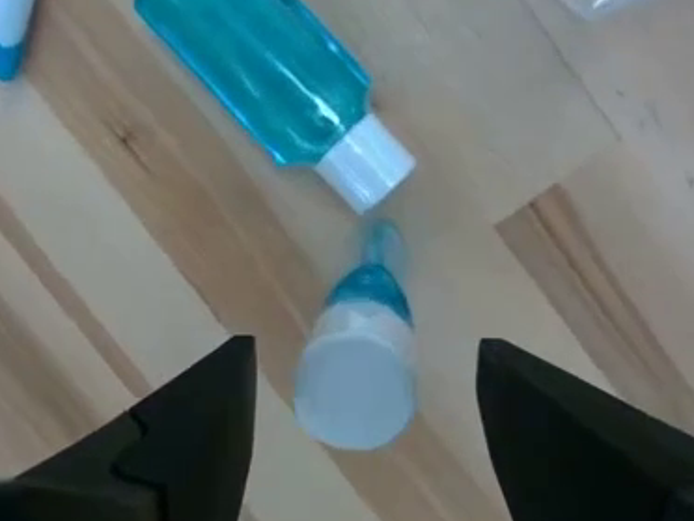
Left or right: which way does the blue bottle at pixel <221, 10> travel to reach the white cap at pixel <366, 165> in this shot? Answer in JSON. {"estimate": "right"}
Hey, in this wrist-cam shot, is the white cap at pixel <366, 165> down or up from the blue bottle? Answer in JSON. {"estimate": "down"}
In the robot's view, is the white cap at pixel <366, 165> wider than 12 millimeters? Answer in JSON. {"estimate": true}
